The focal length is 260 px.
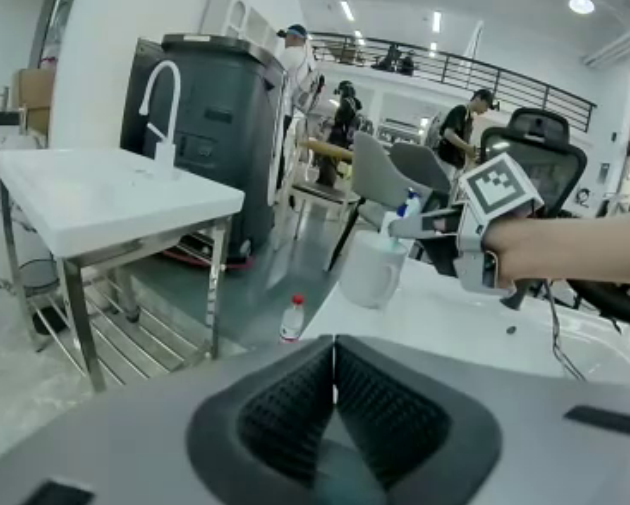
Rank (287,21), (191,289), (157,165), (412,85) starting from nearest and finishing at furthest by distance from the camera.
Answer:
(157,165) < (191,289) < (287,21) < (412,85)

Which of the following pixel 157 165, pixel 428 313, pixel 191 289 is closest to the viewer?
pixel 428 313

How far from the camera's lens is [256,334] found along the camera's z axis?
3.089ft

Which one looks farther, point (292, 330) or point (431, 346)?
point (292, 330)

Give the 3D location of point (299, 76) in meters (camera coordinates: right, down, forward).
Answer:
(-0.149, -1.484, 1.881)

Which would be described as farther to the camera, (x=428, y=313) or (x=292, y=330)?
(x=292, y=330)

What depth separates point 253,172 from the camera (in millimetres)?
1172

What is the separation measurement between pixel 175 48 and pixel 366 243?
1203mm

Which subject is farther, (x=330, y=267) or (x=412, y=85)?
(x=412, y=85)

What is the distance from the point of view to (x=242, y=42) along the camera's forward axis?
80.2cm

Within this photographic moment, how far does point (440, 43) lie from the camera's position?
4.46 metres

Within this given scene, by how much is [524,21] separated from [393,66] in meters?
3.14

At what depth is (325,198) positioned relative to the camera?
4.551 feet

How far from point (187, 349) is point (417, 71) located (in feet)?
21.52

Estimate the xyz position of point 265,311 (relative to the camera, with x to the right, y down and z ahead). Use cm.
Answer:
(-20.2, 24.4, 106.0)

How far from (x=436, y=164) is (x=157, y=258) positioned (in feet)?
4.82

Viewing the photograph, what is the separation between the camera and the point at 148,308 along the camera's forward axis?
0.99 meters

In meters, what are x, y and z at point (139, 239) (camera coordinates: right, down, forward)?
(-0.348, -0.016, 0.468)

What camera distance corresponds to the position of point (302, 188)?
1.44m

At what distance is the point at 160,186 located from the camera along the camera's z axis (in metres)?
0.62

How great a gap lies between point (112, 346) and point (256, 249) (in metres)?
0.89

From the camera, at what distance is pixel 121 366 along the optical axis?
2.307 feet

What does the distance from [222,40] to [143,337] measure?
3.765 ft
